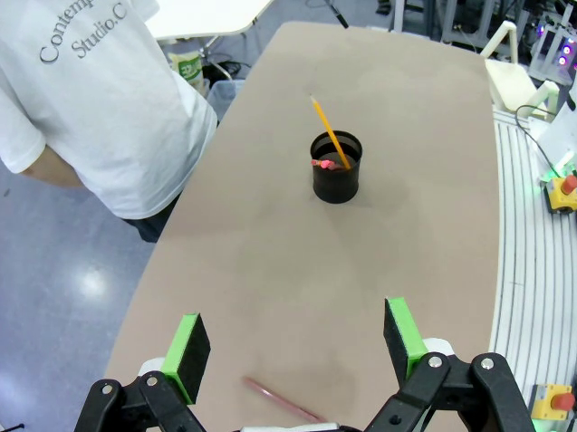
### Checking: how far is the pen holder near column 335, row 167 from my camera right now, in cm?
49.4

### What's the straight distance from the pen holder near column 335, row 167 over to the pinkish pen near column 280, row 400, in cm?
36.0

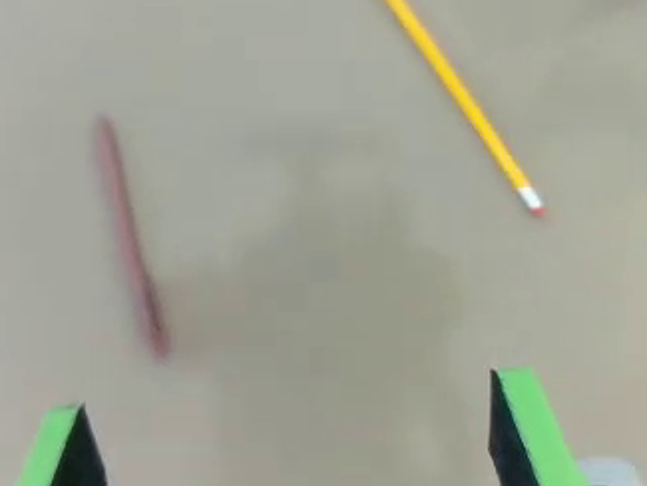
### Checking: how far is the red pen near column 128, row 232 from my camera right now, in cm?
40.2

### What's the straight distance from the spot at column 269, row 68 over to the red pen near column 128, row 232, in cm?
12.3

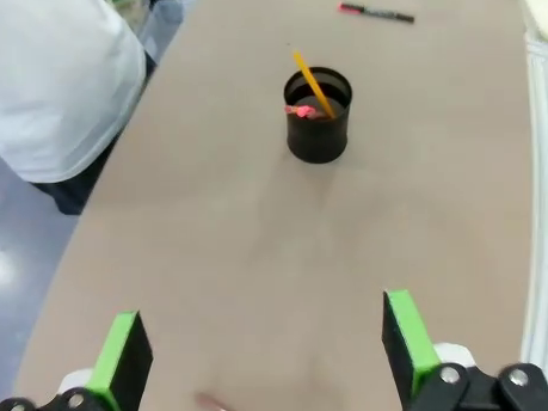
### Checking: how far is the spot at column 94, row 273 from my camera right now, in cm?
53.3

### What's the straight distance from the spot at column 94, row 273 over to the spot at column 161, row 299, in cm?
10.3

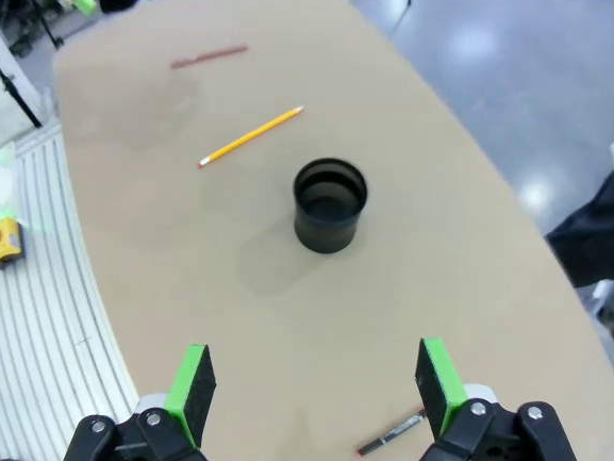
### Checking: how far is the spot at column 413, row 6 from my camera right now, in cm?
211.5

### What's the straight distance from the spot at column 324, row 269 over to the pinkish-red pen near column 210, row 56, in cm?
43.3

